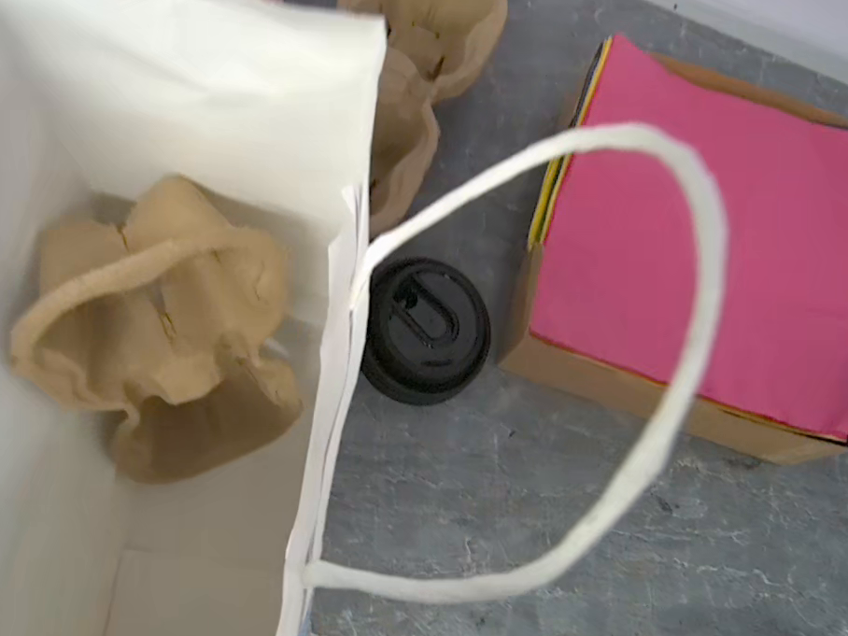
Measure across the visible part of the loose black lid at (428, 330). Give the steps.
Real size ≈ 8.8 cm
Opposite edges: (419, 405), (438, 260)
Size in pixels = √((438 - 419)² + (405 - 260)²) = 146 px
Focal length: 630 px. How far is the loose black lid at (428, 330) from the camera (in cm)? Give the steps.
Distance from the camera = focal length × real size / size in pixels = 630 × 8.8 / 146 = 38.0 cm
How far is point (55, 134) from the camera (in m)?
0.21
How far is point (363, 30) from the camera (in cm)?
16.1
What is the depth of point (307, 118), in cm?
19.1
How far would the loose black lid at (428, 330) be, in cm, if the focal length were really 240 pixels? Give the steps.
Distance from the camera = focal length × real size / size in pixels = 240 × 8.8 / 146 = 14.5 cm
